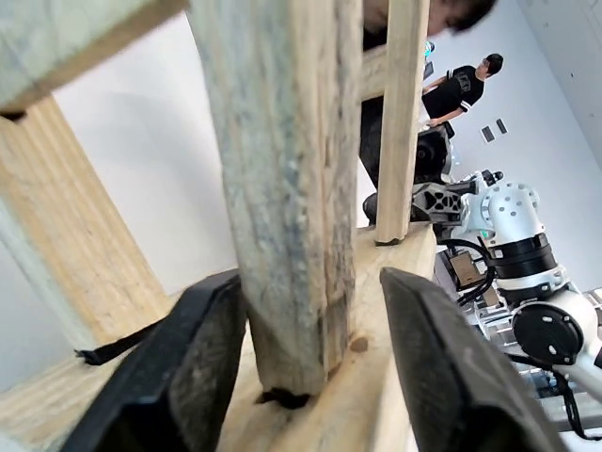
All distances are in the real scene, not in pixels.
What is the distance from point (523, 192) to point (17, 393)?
16.59 inches

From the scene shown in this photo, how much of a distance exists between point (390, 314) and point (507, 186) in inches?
12.59

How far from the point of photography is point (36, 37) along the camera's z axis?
91mm

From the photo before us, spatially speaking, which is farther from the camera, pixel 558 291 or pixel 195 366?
pixel 558 291

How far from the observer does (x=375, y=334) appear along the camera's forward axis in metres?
0.104

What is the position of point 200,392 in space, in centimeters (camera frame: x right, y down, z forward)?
(-2.3, 3.1, 6.1)

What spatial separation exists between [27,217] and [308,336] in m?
0.123

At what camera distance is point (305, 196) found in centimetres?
6.6

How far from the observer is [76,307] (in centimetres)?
11.9

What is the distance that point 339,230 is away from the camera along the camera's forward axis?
76 mm

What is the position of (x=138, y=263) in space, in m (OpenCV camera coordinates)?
(-0.086, 0.008, 0.143)

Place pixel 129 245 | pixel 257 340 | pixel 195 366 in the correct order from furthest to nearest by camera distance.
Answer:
1. pixel 129 245
2. pixel 257 340
3. pixel 195 366

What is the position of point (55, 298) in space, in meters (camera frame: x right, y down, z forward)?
(-0.104, 0.021, 0.117)

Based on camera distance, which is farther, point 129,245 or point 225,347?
point 129,245

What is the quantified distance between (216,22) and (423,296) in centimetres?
7.4

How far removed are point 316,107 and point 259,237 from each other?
0.032m

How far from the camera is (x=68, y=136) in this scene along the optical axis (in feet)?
0.435

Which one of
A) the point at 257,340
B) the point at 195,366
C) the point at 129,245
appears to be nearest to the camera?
the point at 195,366

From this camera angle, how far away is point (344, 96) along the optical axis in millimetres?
70

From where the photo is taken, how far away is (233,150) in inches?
2.57

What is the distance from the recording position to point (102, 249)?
13.2 centimetres

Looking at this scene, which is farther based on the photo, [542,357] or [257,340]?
[542,357]
